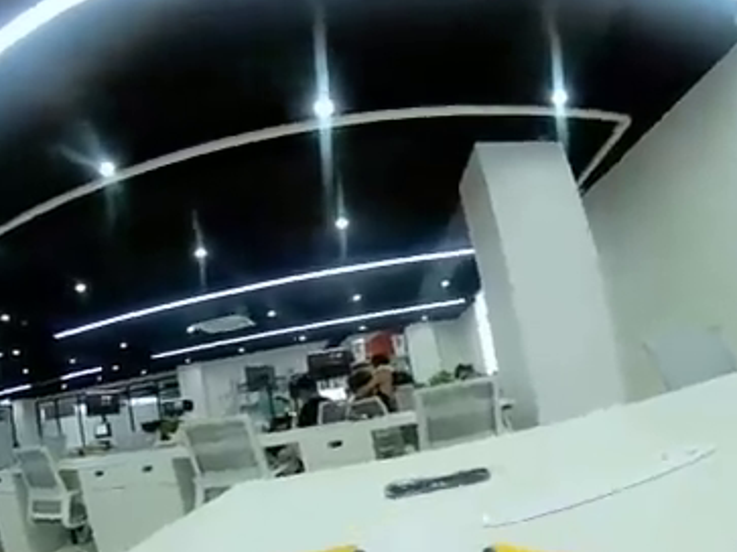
Distance, the surface at 289,55 to the flat white sheet at pixel 597,490? Round it. Write numbers in words. eight feet
Work out how far the flat white sheet at pixel 597,490 is from the camera's viewpoint. Round it. Write numbers in words. one foot
How far away does the surface at 135,398 sit from the point where this was shot? Round it. Write numbers in words. sixteen feet
Compared with the white desk at pixel 638,550, is the surface at 494,102 farther from the camera? Yes or no? yes
What depth would a depth sensor at the camera report for the surface at 124,459? Round it. Write numbers in words. seven feet
I want to know how far the surface at 289,55 is from the camera. Round it. Write numbers in words. seven feet
